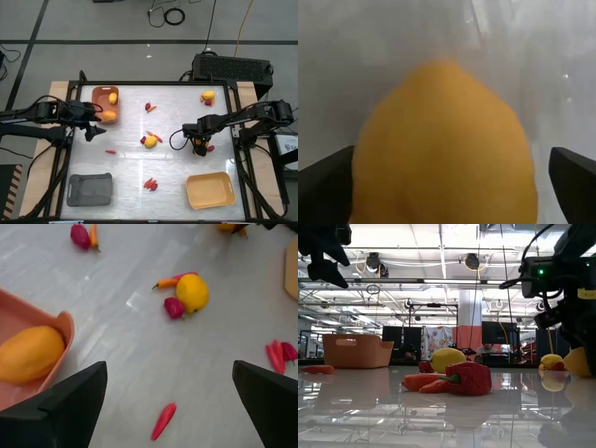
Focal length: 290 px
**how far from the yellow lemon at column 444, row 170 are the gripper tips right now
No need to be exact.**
About 3cm.

